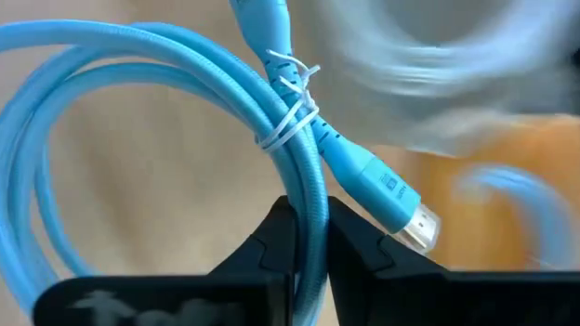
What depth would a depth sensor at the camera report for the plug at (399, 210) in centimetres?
That's 9.0 centimeters.
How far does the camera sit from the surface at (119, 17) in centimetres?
16.0 centimeters, roughly.
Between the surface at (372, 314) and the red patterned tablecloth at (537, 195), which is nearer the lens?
There isn't a red patterned tablecloth in this view.
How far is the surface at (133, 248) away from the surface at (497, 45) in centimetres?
The distance is about 24.2 centimeters.
